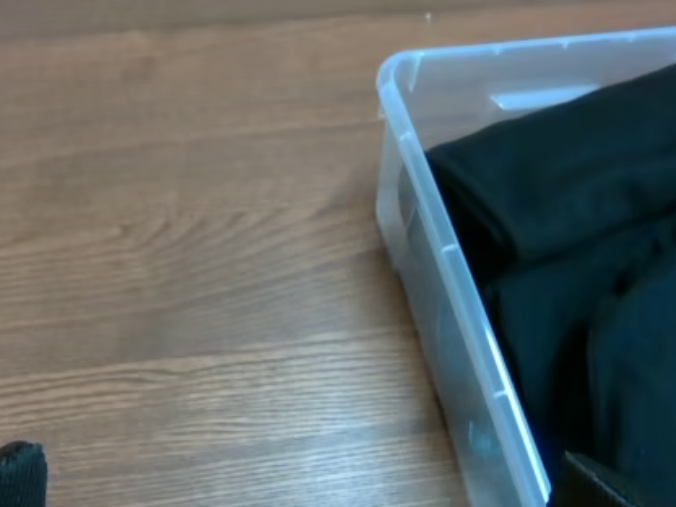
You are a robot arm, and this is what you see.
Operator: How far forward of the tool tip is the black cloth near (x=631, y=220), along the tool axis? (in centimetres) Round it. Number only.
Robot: 22
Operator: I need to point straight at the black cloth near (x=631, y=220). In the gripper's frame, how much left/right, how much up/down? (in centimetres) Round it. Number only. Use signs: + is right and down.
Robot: 19, 3
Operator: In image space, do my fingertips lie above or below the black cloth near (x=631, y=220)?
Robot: below
